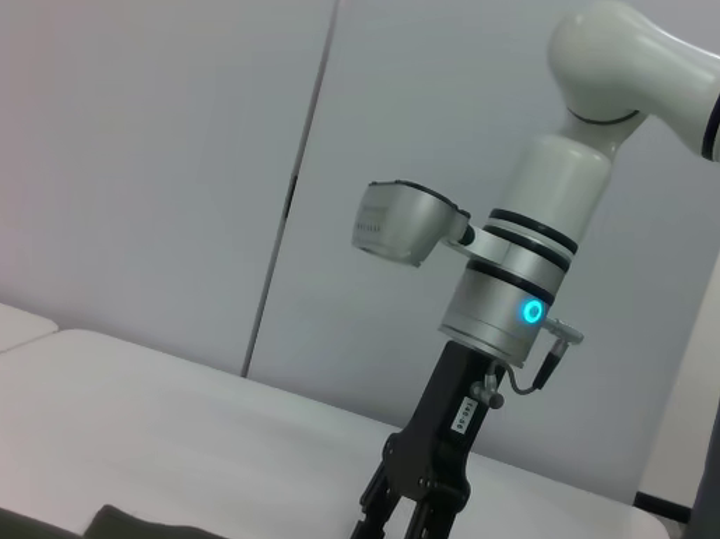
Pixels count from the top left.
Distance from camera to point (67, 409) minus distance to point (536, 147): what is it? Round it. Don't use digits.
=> six inches
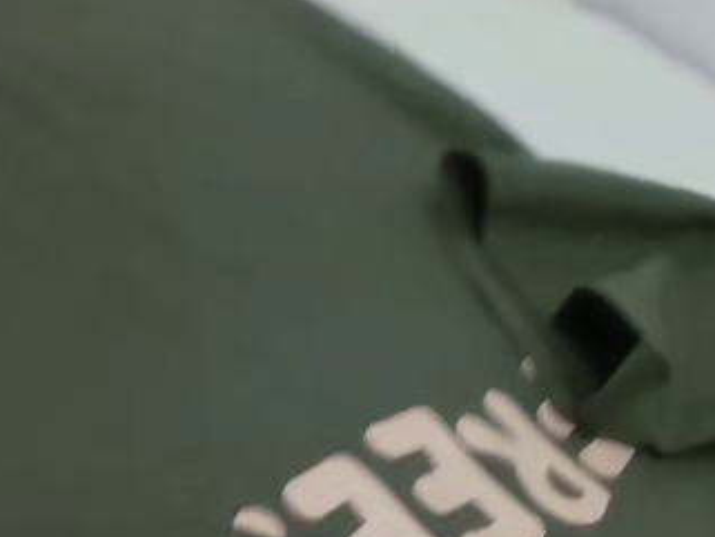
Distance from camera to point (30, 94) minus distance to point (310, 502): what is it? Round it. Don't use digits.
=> five inches
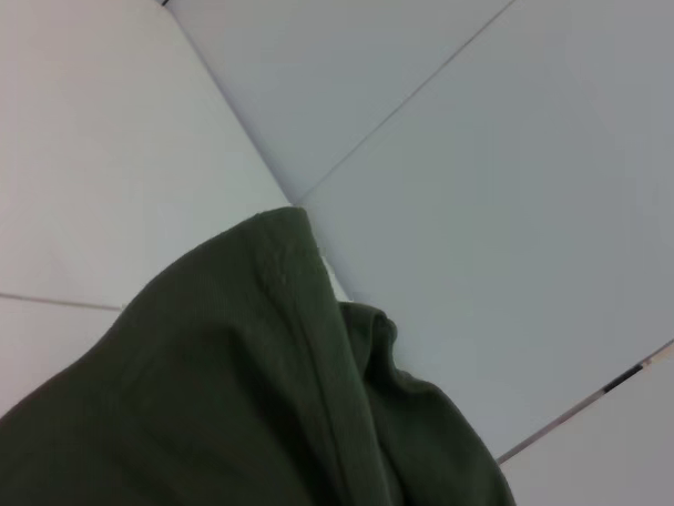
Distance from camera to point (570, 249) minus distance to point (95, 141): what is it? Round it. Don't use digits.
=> five inches
